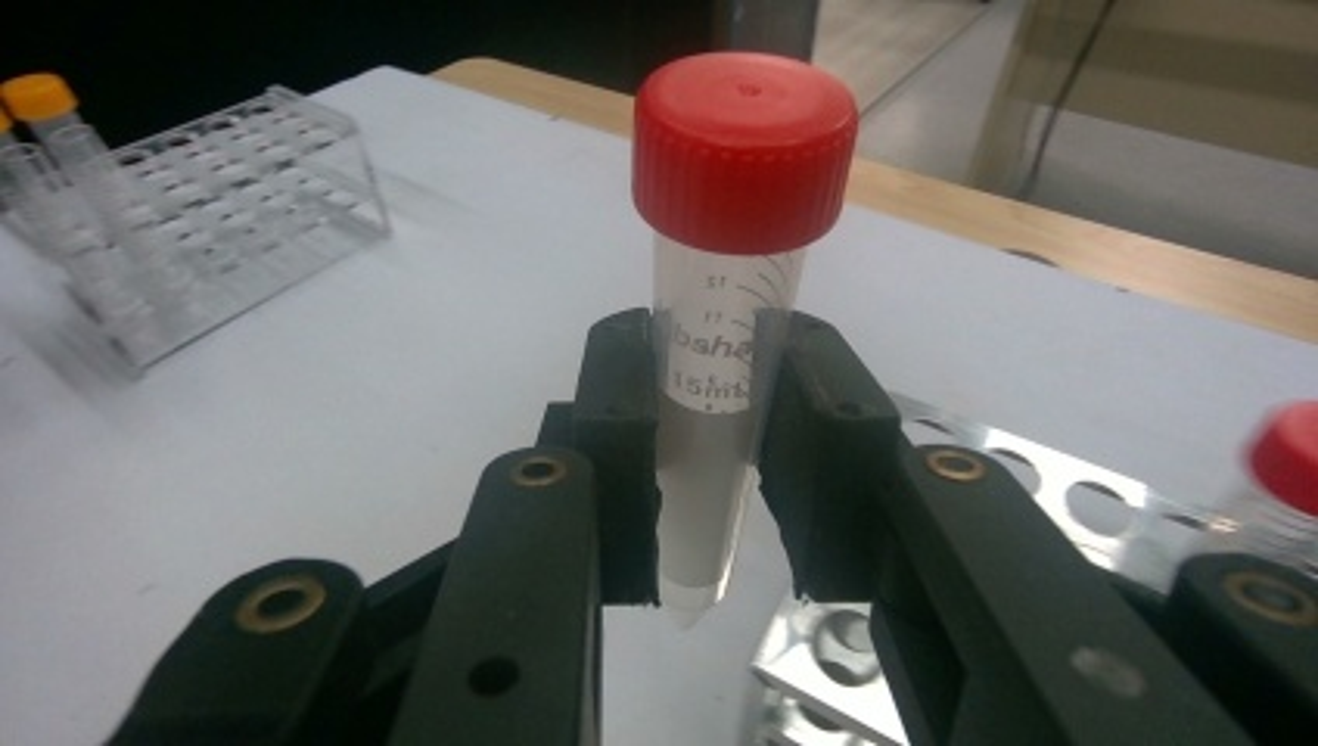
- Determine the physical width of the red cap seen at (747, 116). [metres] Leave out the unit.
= 0.021
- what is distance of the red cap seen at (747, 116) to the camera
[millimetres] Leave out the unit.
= 63
